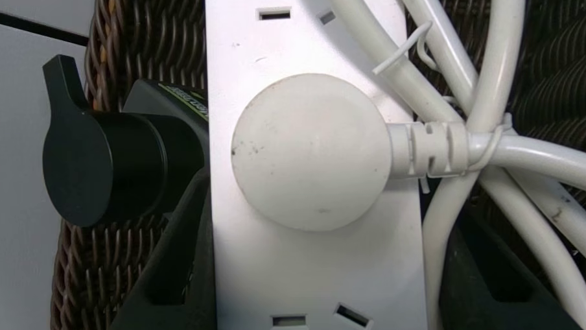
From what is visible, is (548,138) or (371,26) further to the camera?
(548,138)

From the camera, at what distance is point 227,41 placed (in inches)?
4.24

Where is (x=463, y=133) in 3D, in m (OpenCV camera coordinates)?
(0.037, -0.007, 0.091)

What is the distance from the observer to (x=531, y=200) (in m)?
0.104

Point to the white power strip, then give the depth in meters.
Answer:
(316,264), 0.100 meters

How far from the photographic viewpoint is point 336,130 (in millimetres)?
86

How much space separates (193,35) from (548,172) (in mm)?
163

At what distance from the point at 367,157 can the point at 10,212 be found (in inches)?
6.39

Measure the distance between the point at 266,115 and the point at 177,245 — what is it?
39 mm

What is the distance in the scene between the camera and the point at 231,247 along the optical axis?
0.334ft

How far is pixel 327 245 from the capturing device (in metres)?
0.101

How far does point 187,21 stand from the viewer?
197 millimetres

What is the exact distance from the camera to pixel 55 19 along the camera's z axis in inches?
6.66

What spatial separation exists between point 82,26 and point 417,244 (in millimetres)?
162

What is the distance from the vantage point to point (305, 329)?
99mm

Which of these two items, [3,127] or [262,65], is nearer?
[262,65]

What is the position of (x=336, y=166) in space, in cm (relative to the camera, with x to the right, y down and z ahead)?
(0.9, 0.1, 8.5)

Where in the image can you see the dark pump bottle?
(102,167)

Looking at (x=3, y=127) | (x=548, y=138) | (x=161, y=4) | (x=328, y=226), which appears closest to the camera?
(x=328, y=226)
